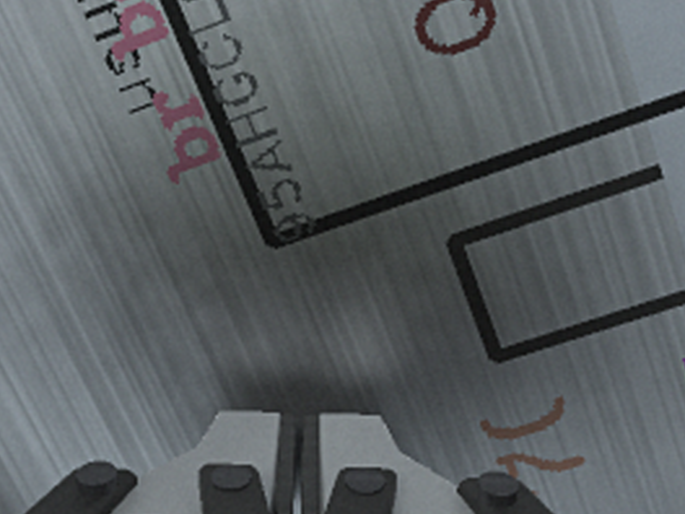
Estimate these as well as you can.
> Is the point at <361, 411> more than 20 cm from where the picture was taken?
No.
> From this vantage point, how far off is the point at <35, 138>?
12.0 cm.
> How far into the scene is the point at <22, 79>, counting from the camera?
Depth: 11.7 cm.
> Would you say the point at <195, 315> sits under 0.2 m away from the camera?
Yes.
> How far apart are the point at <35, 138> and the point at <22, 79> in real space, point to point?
I get 0.8 cm.
